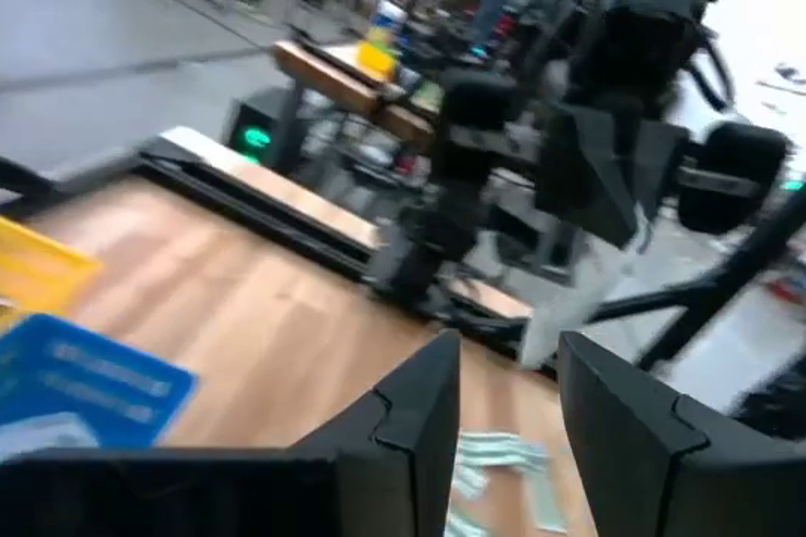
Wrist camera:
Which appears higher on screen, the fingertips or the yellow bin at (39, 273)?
The yellow bin at (39, 273)
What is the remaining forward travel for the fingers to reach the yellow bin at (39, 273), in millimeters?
253 millimeters
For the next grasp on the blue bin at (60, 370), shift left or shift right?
Left
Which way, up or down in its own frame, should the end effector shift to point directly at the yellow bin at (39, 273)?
Down
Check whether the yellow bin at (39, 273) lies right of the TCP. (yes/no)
No
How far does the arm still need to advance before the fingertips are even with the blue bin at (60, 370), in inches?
7 inches
